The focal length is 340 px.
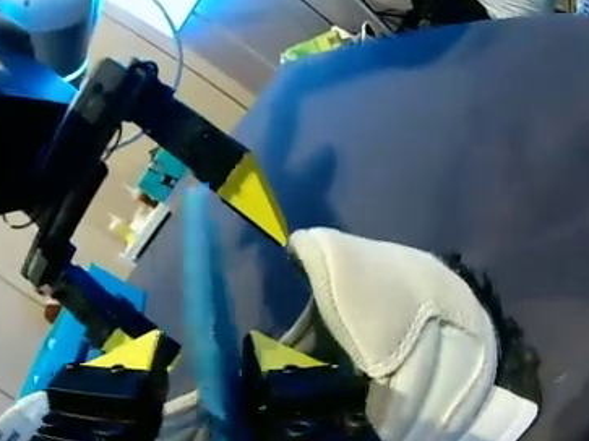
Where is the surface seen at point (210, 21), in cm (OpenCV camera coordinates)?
(-43.6, -116.4, 172.3)

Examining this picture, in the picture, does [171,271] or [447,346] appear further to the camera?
[171,271]

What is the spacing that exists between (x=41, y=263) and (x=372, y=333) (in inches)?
6.50

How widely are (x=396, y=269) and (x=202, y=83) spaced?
213.5cm

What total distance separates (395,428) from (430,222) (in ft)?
0.534

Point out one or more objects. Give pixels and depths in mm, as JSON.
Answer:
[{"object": "shoe", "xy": [404, 323], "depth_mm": 90}]

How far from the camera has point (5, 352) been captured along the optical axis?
1477 millimetres

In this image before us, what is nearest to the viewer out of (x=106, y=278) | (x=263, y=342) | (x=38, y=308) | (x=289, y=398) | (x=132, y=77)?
(x=289, y=398)

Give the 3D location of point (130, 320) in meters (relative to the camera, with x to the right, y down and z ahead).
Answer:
(-0.082, 0.053, 0.158)

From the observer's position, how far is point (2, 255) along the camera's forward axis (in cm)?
178.6

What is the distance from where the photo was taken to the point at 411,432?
0.086 meters

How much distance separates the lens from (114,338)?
14.8 cm

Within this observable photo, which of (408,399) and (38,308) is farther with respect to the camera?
(38,308)

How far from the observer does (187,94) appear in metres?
1.962

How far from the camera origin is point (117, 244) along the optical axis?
6.060 feet

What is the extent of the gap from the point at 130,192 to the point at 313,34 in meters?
1.440

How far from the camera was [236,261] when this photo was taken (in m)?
0.432

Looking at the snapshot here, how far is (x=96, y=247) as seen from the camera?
1.752 metres
